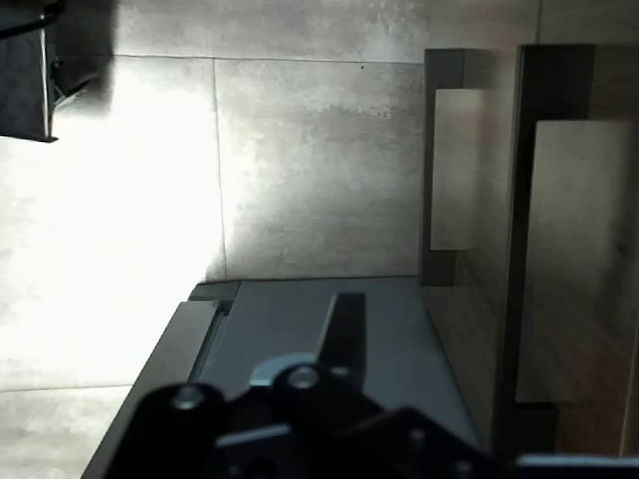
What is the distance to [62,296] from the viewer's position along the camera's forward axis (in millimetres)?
942

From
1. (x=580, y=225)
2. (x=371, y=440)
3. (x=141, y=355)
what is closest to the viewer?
(x=371, y=440)

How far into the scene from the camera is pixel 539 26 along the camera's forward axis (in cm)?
36.0

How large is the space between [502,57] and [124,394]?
0.765m

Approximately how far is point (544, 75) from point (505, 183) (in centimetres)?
15.4

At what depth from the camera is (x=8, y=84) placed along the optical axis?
730mm

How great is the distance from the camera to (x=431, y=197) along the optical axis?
23.38 inches

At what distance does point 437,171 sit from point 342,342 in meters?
0.473

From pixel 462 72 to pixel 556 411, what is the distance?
1.111 feet

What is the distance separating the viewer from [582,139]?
29.1cm

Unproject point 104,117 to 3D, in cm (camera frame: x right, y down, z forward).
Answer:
(-26.9, -15.5, 87.6)

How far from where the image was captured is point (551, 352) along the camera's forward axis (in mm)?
323

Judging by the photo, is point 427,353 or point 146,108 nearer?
point 427,353

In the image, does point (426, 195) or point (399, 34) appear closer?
point (426, 195)

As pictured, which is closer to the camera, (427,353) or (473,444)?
(473,444)

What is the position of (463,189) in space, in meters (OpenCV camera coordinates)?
(0.130, -0.045, 0.571)

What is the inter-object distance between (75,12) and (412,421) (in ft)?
2.829

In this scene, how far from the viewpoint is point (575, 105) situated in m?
0.288

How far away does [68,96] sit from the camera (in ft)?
2.647

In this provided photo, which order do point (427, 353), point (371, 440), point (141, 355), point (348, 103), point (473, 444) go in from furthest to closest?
point (141, 355) → point (348, 103) → point (427, 353) → point (473, 444) → point (371, 440)

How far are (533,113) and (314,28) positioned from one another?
23.49 inches

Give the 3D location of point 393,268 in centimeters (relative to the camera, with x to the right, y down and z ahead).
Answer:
(10.8, 4.2, 93.0)

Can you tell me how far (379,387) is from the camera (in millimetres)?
622
